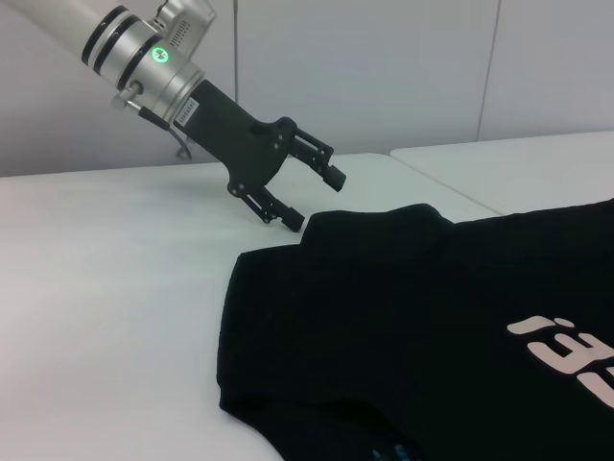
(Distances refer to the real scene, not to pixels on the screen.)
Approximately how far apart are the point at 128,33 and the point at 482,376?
0.365 metres

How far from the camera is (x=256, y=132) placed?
19.63 inches

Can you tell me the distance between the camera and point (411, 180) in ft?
2.316

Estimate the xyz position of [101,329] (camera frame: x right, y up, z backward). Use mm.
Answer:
(-139, -64, -384)

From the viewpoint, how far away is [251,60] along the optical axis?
28.93 inches

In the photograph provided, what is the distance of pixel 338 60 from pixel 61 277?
1.573 ft

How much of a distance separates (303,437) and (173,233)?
11.07 inches

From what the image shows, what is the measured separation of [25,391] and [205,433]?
108mm

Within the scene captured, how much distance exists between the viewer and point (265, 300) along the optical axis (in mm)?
420

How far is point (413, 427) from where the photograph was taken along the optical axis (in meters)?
0.308

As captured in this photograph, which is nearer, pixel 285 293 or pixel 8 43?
pixel 285 293

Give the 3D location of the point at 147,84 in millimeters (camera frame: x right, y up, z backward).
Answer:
(-134, 120, -473)

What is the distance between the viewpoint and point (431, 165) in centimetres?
76.3

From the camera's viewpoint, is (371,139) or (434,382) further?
(371,139)

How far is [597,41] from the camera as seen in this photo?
3.022ft

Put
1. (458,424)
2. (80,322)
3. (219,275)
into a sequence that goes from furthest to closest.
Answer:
(219,275), (80,322), (458,424)

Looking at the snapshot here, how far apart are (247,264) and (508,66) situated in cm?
61.1

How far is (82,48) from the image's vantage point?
1.517 ft

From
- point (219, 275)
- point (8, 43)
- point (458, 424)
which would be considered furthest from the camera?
point (8, 43)

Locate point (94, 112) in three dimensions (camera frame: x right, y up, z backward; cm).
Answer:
(-26.0, 14.2, -69.7)

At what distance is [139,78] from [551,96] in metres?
0.705

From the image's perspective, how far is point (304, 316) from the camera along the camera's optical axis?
0.403 m
